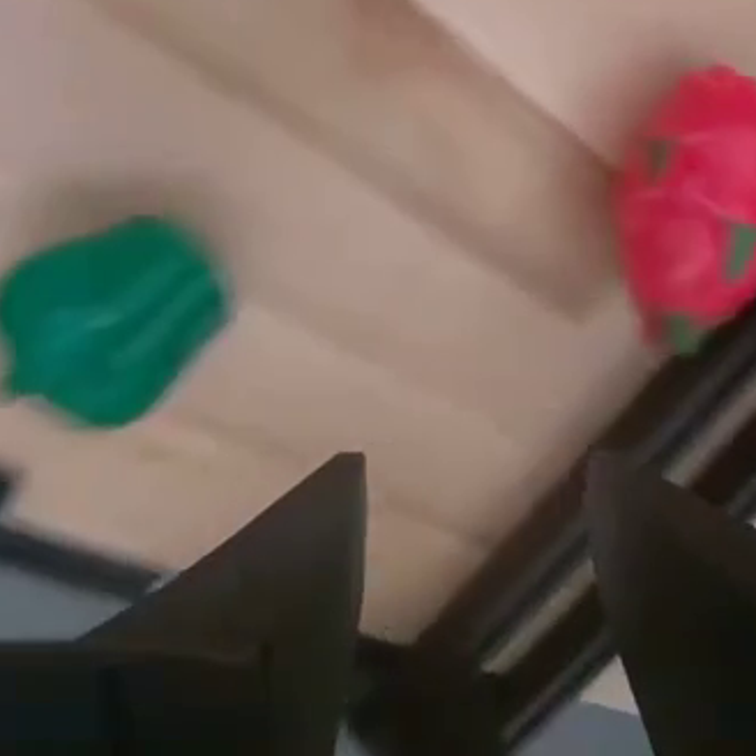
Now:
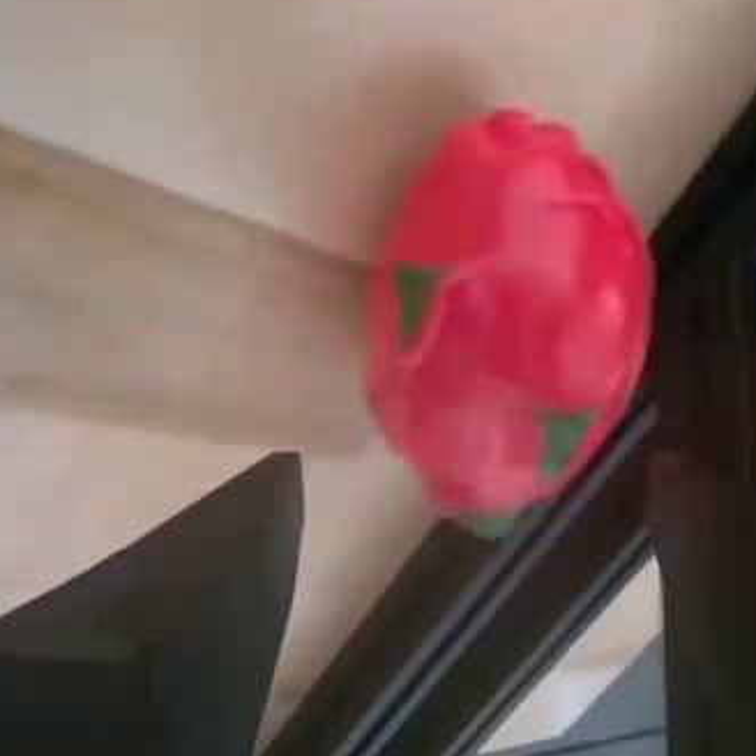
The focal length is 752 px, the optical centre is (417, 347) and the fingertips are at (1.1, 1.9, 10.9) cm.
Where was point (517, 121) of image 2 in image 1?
[726, 71]
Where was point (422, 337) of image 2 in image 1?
[659, 177]
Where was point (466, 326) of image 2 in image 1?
[688, 170]
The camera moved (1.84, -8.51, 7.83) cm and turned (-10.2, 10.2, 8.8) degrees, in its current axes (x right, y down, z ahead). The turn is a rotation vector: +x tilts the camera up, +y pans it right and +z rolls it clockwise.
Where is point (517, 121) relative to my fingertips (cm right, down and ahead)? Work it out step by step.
Match in image 1: (726, 71)
Lens distortion: small
Corrected for the turn = (726, 71) rotated by (10.2, -10.2, -8.8) degrees = (542, -110)
Shift in y = -110 - 121 = -231 px
Pixels from centre = -110 - 347 = -457 px
Depth = (focal length · move down - pixels from centre · move ahead) / shift = (752 · (-8.51) - (-457) · 7.83) / (-231) = (-6399.52 - (-3578.31)) / (-231) = -2821.21 / (-231) = 12.2 cm
Right of the camera = (x - centre x) · depth / focal length = (517 - 417) · 12.2 / 752 = 1.6 cm
Down from the camera = (y - centre y) · depth / focal length = (121 - 347) · 12.2 / 752 = -3.7 cm
From the fingertips = (right, down, depth) - fingertips = (1.6, -3.7, 12.2) - (1.1, 1.9, 10.9) = (0.5, -5.6, 1.3) cm
Between the fingers? no
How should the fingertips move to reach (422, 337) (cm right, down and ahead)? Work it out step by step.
Match in image 1: (659, 177)
Lens distortion: small
Corrected for the turn = (659, 177) rotated by (10.2, -10.2, -8.8) degrees = (489, 12)
Shift in y = 12 - 337 = -325 px
Pixels from centre = 12 - 347 = -335 px
Depth = (focal length · move down - pixels from centre · move ahead) / shift = (752 · (-8.51) - (-335) · 7.83) / (-325) = (-6399.52 - (-2623.05)) / (-325) = -3776.47 / (-325) = 11.6 cm
Right of the camera = (x - centre x) · depth / focal length = (422 - 417) · 11.6 / 752 = 0.1 cm
Down from the camera = (y - centre y) · depth / focal length = (337 - 347) · 11.6 / 752 = -0.2 cm
From the fingertips = (right, down, depth) - fingertips = (0.1, -0.2, 11.6) - (1.1, 1.9, 10.9) = (-1.0, -2.1, 0.7) cm
Between the fingers? maybe
